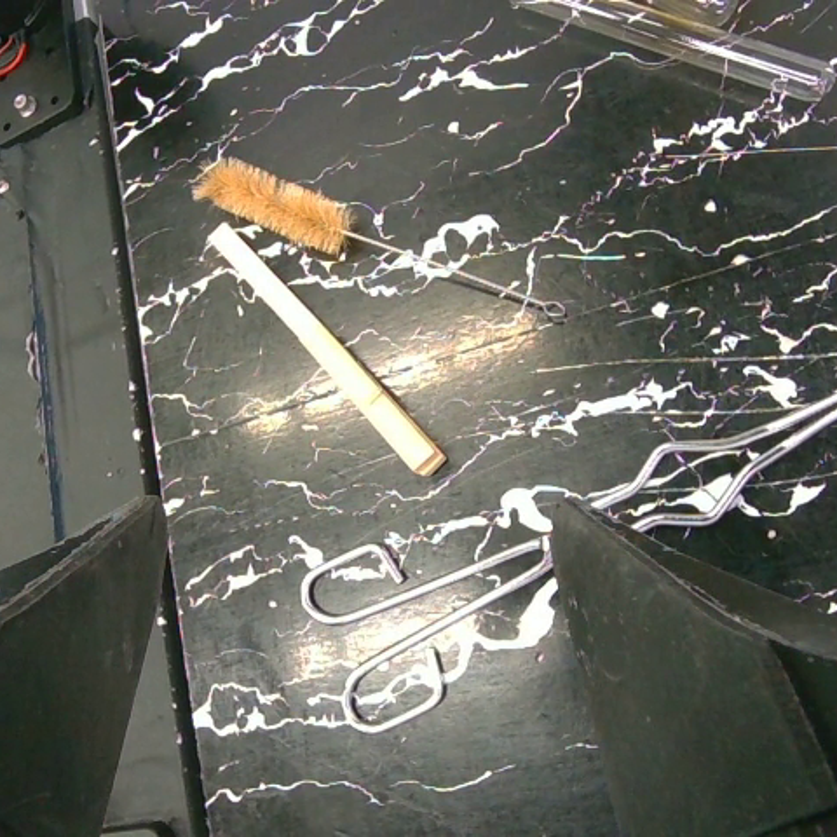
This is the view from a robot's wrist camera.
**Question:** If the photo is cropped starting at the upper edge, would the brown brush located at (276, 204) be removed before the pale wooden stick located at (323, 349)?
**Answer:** Yes

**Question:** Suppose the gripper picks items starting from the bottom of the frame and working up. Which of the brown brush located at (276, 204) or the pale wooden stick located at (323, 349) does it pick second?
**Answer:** The brown brush

